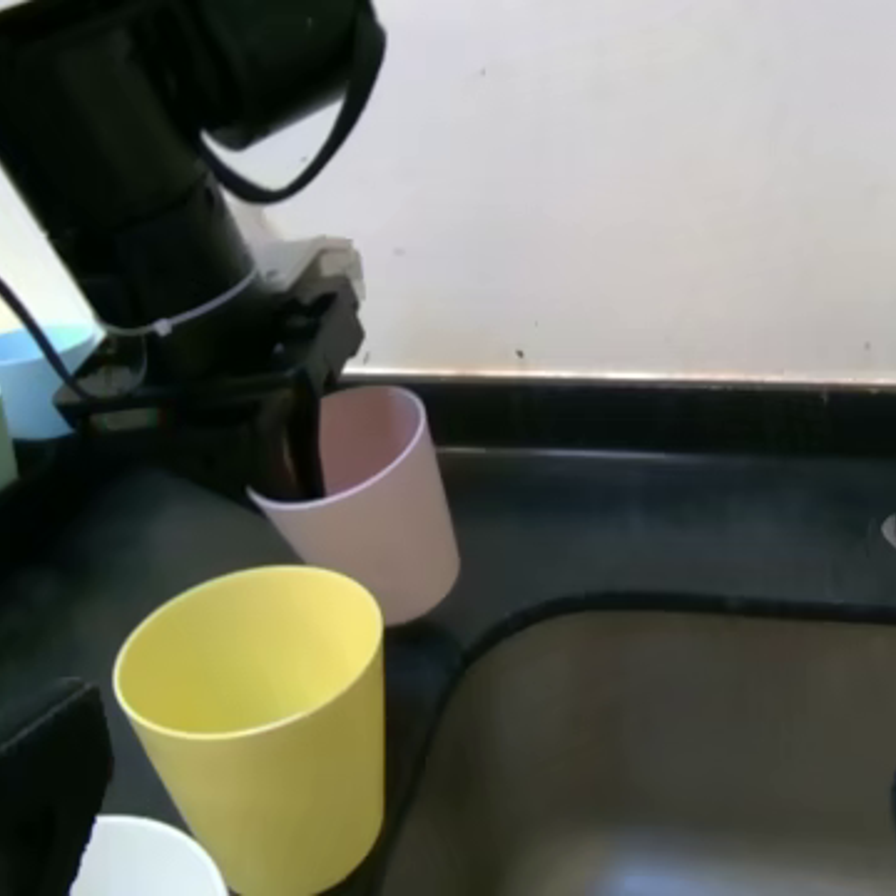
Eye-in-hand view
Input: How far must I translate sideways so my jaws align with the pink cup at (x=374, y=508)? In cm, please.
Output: That's 5.0 cm to the left.
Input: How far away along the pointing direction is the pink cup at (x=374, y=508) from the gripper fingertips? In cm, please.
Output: Close to 18.1 cm.
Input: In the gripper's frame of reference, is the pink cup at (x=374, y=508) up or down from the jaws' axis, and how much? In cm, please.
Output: Go 8.5 cm down.
